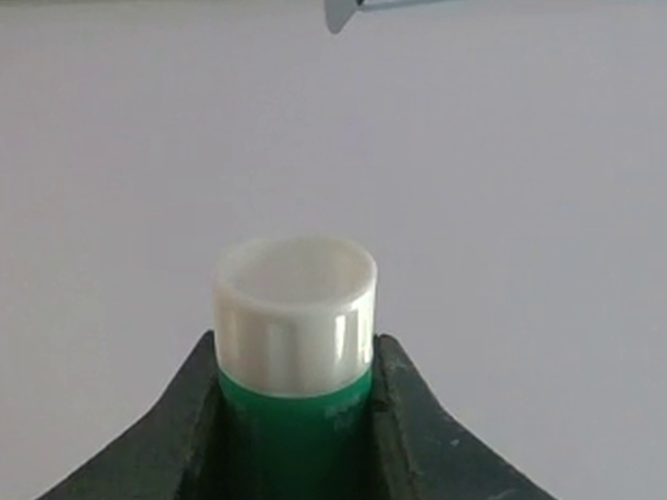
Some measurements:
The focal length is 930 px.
**Work out how far point column 468, row 82 is from the camera's viewpoint. Answer in millimetres.**
878mm

**Looking at this photo, what's the depth of point column 423, row 82 in millimetres?**
874mm

**At what distance from the camera does point column 91, row 82 appear in millimetres?**
838mm

**At what distance from the camera does point column 515, row 189 appear in millimetres?**
857mm

**how far away is point column 329, row 43 from the camera in this shot
Answer in millimetres.**
873mm

**Need depth of point column 657, row 50 from the camera. Answer in millimetres.**
910mm

